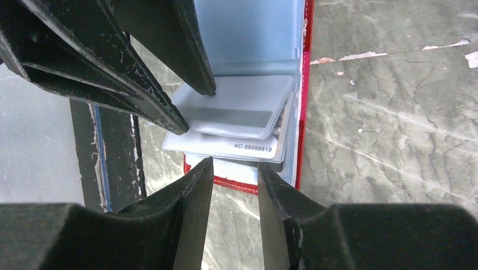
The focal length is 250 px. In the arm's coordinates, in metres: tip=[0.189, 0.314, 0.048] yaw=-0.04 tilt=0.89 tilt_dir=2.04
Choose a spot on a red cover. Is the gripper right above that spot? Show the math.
Red cover: at (249, 188)
Going straight down, the gripper lands at: (261, 153)
Error right in the picture ~ -0.009 m
Error up in the picture ~ -0.029 m
Picture right, in the arm's axes = (cos(yaw), sin(yaw)) = (cos(-0.04), sin(-0.04)) = (0.999, -0.040)
Picture up, in the arm's axes = (-sin(yaw), cos(yaw)) = (0.040, 0.999)
Move = error right * picture right + error up * picture up = -0.009 * (0.999, -0.040) + (-0.029) * (0.040, 0.999) = (-0.010, -0.029) m
Goal = tip + move = (0.189, 0.314) + (-0.010, -0.029) = (0.179, 0.285) m
Distance to move = sqrt((-0.010)**2 + (-0.029)**2) = 0.031 m
Lined up (within 0.02 m)? 0.031 >= 0.02, so no
